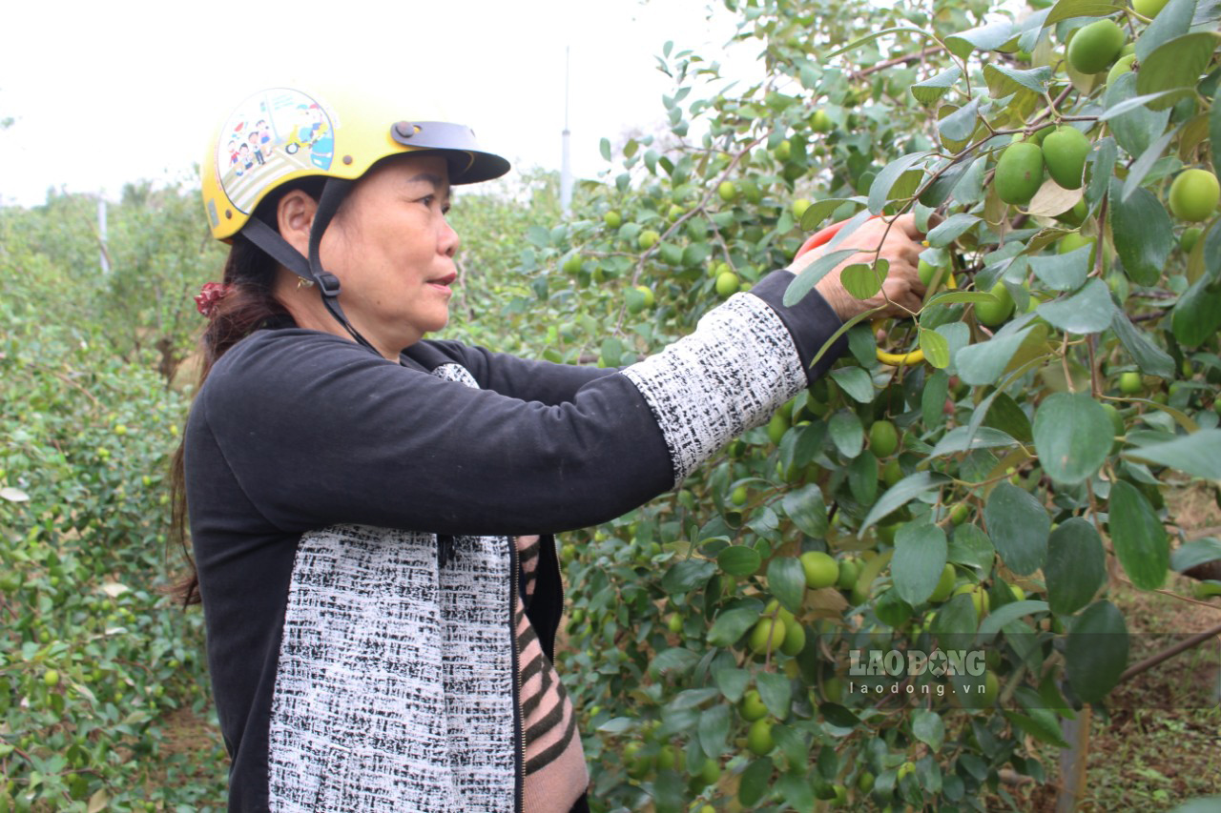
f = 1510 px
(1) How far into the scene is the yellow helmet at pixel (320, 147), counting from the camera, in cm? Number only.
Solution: 149.6
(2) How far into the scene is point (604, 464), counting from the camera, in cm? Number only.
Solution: 132.0
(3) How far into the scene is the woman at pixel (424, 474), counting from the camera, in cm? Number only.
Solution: 131.2
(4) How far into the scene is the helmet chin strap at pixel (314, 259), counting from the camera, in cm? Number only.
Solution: 149.8
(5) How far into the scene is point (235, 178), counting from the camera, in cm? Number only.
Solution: 154.9
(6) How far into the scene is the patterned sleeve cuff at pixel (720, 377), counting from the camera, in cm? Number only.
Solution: 134.9
